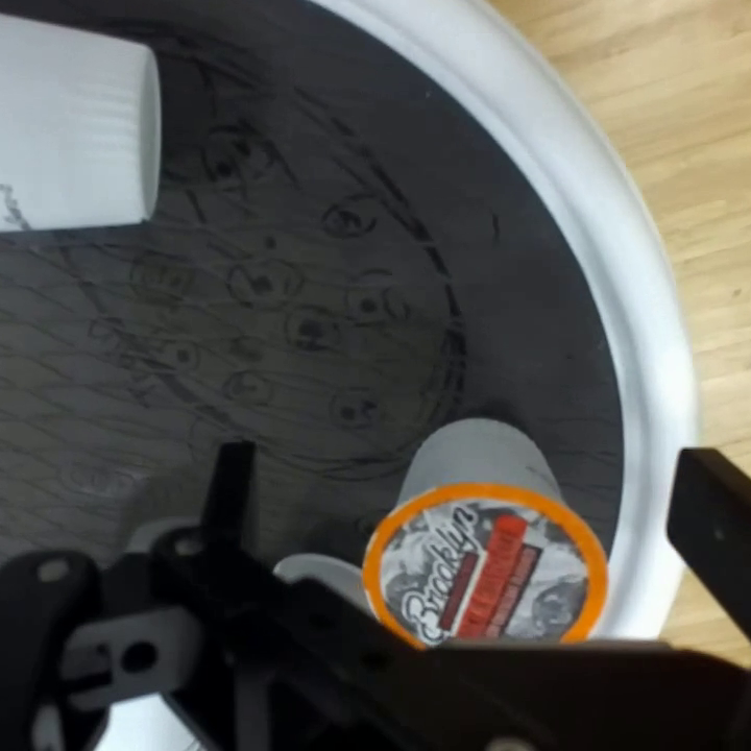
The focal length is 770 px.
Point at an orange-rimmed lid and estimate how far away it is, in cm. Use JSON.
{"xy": [485, 564], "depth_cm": 16.0}
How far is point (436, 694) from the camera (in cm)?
7.7
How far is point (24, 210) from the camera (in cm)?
14.7
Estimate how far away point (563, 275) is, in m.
0.176
